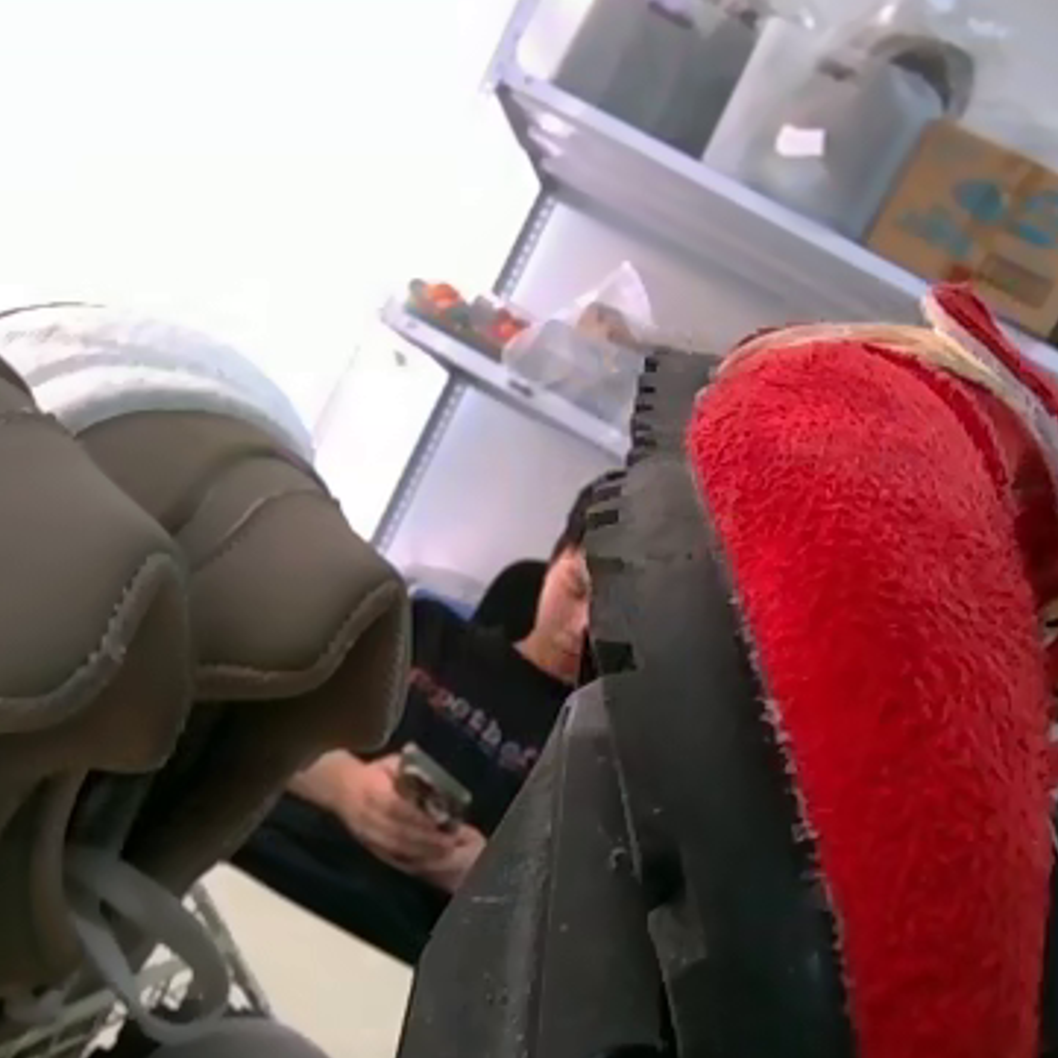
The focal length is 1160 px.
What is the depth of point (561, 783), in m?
0.073
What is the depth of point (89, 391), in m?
0.211
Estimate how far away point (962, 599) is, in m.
0.064
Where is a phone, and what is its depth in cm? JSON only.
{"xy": [426, 783], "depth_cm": 103.2}
